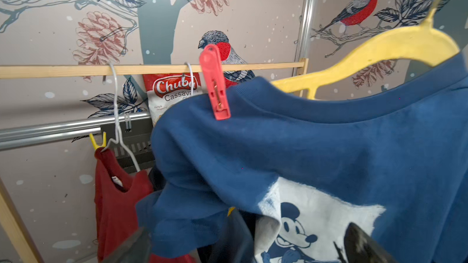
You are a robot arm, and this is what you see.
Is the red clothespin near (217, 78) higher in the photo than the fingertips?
yes
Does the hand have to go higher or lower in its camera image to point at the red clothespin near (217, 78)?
up
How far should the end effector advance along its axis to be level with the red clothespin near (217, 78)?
8.3 centimeters
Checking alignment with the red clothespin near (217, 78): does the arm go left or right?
left
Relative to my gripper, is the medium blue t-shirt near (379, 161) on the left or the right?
right
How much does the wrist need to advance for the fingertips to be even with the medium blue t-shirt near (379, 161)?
8.8 centimeters
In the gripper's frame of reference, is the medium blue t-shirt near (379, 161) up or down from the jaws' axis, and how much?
2.8 centimeters down
